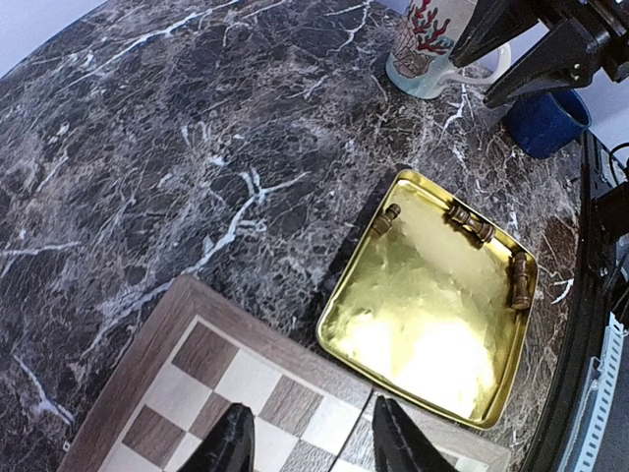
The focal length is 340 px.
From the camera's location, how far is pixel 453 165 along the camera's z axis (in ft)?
1.05

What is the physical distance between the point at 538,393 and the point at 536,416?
0.87 inches

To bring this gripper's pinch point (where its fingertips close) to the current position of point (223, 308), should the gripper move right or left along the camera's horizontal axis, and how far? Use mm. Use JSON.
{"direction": "left", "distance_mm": 52}

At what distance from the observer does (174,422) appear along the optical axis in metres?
0.17

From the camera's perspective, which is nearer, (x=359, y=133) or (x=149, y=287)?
(x=149, y=287)

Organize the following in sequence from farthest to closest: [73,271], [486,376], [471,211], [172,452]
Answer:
[471,211]
[486,376]
[73,271]
[172,452]

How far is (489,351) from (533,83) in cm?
21.1

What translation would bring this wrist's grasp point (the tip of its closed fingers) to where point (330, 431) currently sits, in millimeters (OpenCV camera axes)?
(13, 65, 92)

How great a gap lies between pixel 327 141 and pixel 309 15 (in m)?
0.22

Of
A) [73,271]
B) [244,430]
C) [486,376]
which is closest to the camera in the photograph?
[244,430]

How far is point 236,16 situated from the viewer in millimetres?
353

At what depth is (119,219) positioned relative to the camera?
0.775 ft

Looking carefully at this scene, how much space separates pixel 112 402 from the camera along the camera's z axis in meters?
0.16

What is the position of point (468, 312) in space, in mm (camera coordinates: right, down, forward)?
(137, 63, 257)

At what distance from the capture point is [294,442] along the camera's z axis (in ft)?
0.58

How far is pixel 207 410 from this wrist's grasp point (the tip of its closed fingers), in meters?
0.11

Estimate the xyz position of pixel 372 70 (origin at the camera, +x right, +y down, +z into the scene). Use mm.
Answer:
(77, -193, 353)

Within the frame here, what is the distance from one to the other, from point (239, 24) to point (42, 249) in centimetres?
32.7

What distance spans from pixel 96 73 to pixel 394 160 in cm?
32.7

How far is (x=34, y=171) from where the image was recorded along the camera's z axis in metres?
0.23

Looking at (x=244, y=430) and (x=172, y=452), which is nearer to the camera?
(x=244, y=430)

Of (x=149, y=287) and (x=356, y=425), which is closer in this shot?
(x=356, y=425)

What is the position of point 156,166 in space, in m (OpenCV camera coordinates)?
(-0.125, -0.059, 0.259)

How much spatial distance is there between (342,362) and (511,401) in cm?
16.7

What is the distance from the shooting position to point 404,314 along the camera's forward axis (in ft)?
0.81

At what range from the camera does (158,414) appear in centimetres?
16.5

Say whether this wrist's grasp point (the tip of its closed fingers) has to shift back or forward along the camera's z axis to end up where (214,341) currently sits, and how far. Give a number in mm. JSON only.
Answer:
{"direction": "forward", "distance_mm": 97}
